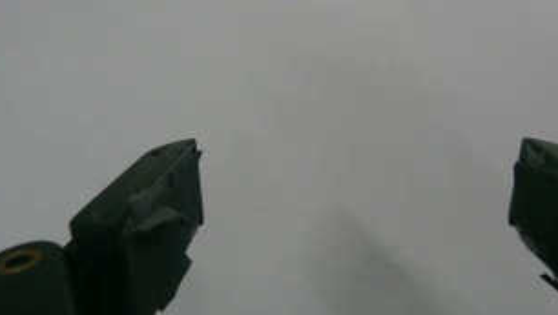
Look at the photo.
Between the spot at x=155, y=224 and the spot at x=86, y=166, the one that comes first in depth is the spot at x=155, y=224.
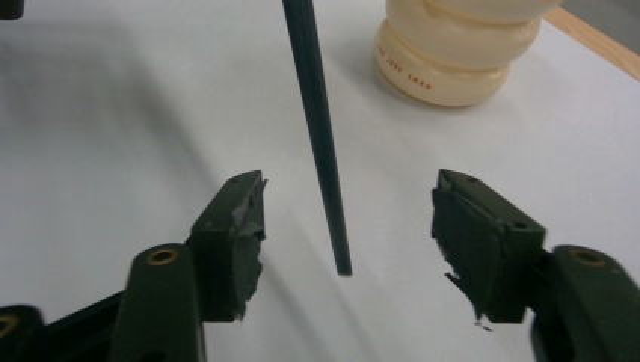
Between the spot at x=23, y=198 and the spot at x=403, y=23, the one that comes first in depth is the spot at x=23, y=198.
